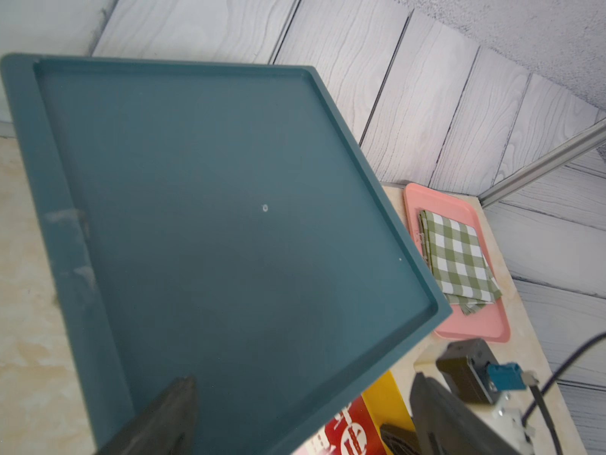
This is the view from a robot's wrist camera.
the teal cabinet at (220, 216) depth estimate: 14 centimeters
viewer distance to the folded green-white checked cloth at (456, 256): 52 centimeters
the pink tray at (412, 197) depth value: 56 centimeters
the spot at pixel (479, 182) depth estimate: 65 centimeters
